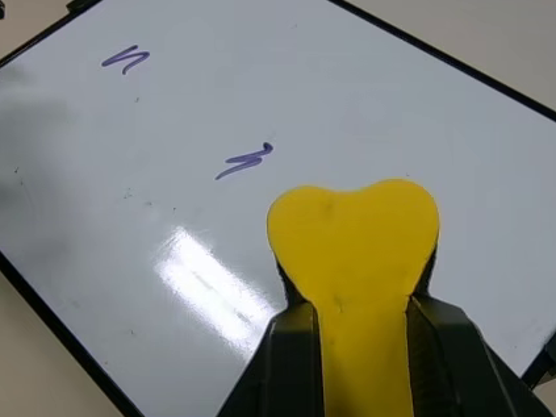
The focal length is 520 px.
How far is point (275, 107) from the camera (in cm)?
23.2
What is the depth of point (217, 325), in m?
0.18
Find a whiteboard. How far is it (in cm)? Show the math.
Pixel: (86, 159)
Opposite edges: (97, 361), (433, 55)
Size in pixels = sqrt((433 - 97)^2 + (361 - 55)^2) = 454 px
Actual size ≈ 19.3 cm
Depth = focal length * actual size / size in pixels = 520 * 19.3 / 454 = 22.1 cm
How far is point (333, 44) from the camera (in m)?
0.25
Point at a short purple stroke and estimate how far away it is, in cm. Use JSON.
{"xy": [249, 159], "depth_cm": 22.0}
